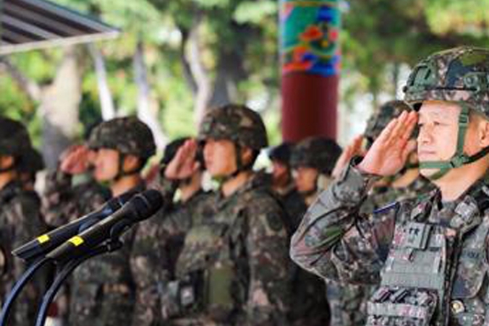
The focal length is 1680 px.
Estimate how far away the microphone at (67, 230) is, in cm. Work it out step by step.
Edge pixels: (16, 257), (134, 193)
True size across the view ≈ 32.0 cm
Apparent size = √((134 - 16)² + (257 - 193)²) = 134 px
Distance = focal length · true size / apparent size = 1680 · 32.0 / 134 = 401.2 cm
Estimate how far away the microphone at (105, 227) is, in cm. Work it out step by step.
Edge pixels: (67, 261), (152, 190)
True size across the view ≈ 27.0 cm
Apparent size = √((152 - 67)² + (261 - 190)²) = 111 px
Distance = focal length · true size / apparent size = 1680 · 27.0 / 111 = 408.6 cm
